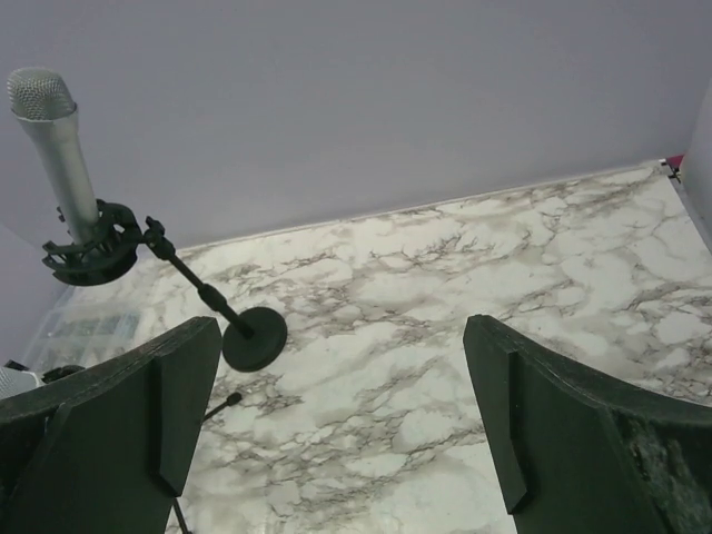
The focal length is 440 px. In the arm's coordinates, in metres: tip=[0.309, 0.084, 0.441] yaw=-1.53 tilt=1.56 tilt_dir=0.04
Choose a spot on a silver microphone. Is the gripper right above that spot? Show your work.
Silver microphone: at (61, 139)
Spot straight below the gripper: (471, 527)
Offset right in the picture: about -0.274 m
Offset up in the picture: about 0.258 m
Picture right, in the arm's axes = (cos(yaw), sin(yaw)) = (cos(-1.53), sin(-1.53)) = (0.041, -0.999)
Picture up, in the arm's axes = (-sin(yaw), cos(yaw)) = (0.999, 0.041)
Move = offset right * picture right + offset up * picture up = -0.274 * (0.041, -0.999) + 0.258 * (0.999, 0.041) = (0.247, 0.284) m
New position = tip + move = (0.309, 0.084) + (0.247, 0.284) = (0.556, 0.368) m
Distance to move = sqrt(0.247^2 + 0.284^2) = 0.376 m
Lined up (within 0.02 m)? 0.376 >= 0.02, so no
